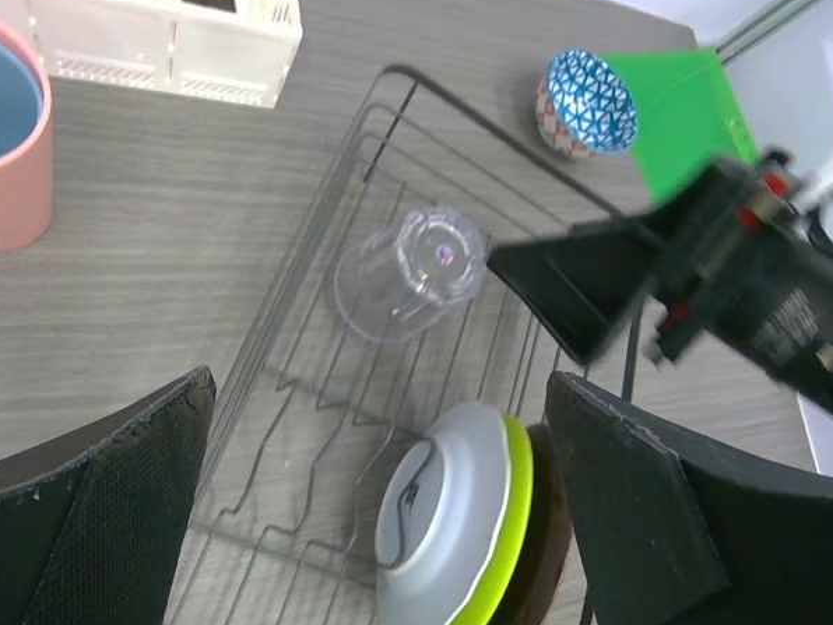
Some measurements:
[INFO] the white plate @ (x=454, y=509) L/R: Right
[INFO] the pink cup @ (x=0, y=196) fingertip range: 24 cm
[INFO] gripper advance to level with the white plate @ (x=454, y=509): 3 cm
[INFO] end effector tip to the green plate @ (x=473, y=618) distance: 19 cm
